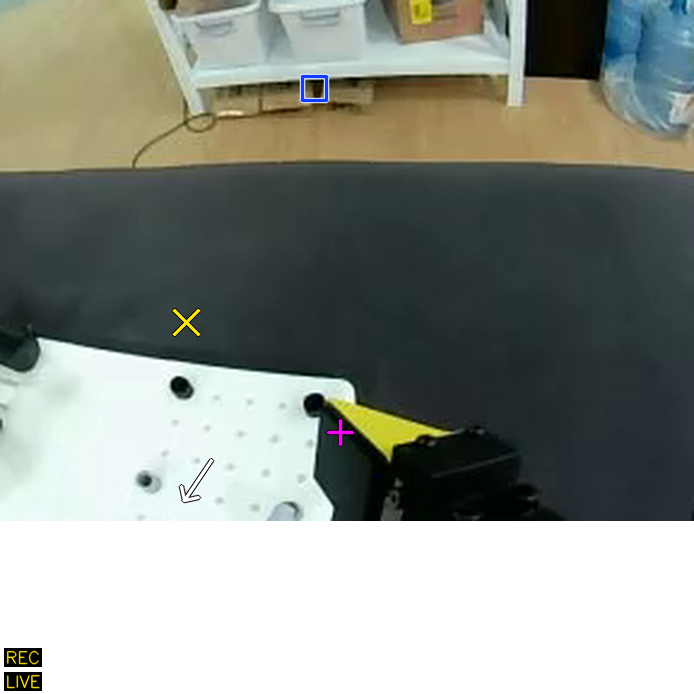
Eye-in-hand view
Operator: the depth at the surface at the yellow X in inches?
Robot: 12.7 inches
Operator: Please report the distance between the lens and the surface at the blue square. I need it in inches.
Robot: 68.6 inches
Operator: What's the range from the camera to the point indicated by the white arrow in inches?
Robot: 9.6 inches
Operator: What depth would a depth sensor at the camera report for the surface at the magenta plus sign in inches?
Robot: 3.9 inches
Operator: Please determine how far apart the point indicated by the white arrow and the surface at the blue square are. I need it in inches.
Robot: 65.6 inches
